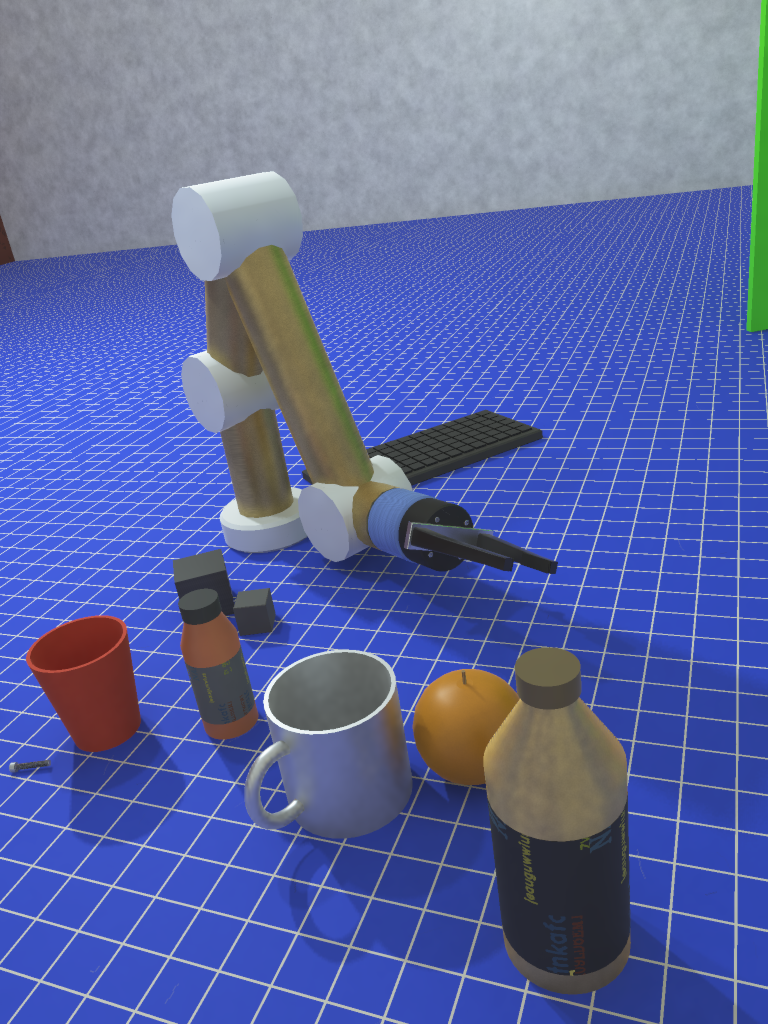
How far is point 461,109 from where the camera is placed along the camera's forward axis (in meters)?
3.325

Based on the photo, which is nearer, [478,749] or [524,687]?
[524,687]

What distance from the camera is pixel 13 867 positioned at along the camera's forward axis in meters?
0.568

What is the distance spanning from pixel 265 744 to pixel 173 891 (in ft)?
0.450

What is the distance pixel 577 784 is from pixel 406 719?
0.280m

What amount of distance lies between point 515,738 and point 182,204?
591mm

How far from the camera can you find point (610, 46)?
3.050 m

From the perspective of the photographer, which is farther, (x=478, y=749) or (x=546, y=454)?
(x=546, y=454)

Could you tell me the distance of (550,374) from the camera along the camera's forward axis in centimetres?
138.1

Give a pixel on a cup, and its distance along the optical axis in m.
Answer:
(92,686), 0.633 m

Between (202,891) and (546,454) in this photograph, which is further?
(546,454)

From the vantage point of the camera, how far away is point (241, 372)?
86.4cm

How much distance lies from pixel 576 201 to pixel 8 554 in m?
2.903

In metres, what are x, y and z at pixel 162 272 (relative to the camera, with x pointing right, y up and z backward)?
(-0.849, 0.919, -3.204)

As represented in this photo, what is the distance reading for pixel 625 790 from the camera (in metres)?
0.399

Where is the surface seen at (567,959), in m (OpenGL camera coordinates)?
(0.093, -0.226, -0.422)

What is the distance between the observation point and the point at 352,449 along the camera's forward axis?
836 millimetres

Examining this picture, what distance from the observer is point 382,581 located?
2.775ft
